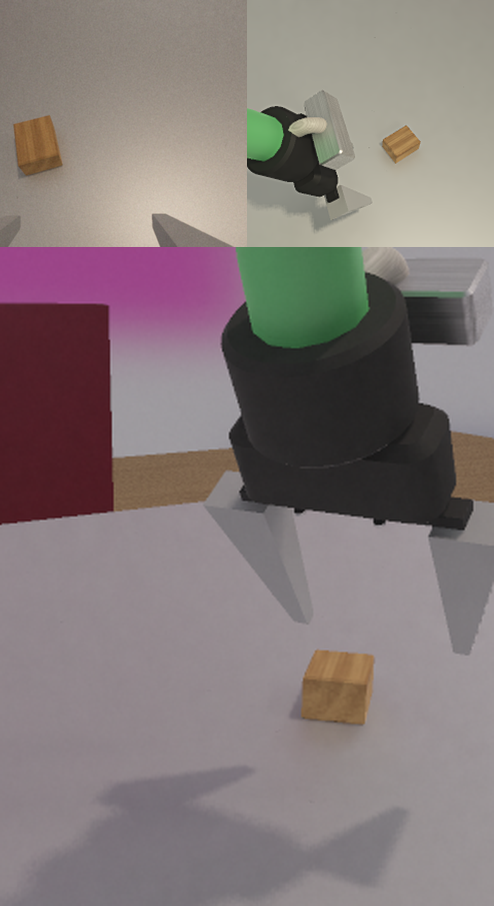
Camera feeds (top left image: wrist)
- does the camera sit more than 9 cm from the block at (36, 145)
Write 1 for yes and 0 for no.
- 1
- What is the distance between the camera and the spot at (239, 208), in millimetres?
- about 214 mm
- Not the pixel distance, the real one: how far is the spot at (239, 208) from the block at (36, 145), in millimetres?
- about 188 mm
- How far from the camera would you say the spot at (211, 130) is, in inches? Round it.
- about 10 in
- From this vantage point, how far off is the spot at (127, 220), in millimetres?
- about 202 mm
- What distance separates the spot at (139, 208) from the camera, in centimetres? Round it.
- about 21 cm
